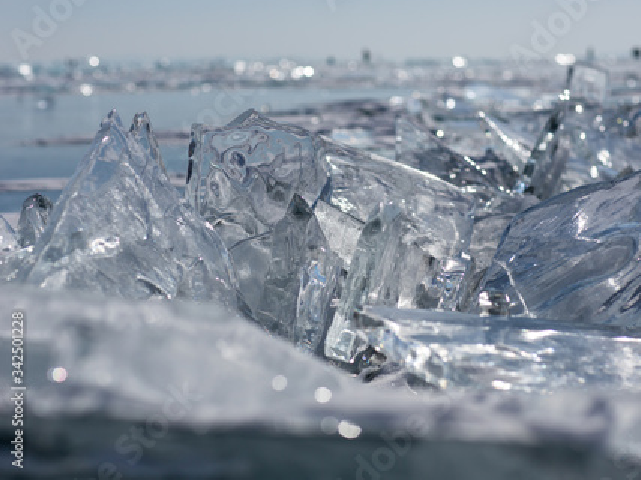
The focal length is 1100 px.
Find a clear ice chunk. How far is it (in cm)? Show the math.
Location: (332, 192)
Edges: (188, 183), (467, 246)
Apparent size = √((467 − 188)² + (246 − 183)²) = 286 px
True size ≈ 38.0 cm
Depth = focal length × true size / apparent size = 1100 × 38.0 / 286 = 146.2 cm
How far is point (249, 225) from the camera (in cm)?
145.1
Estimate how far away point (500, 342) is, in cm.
111.6
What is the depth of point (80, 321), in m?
0.920
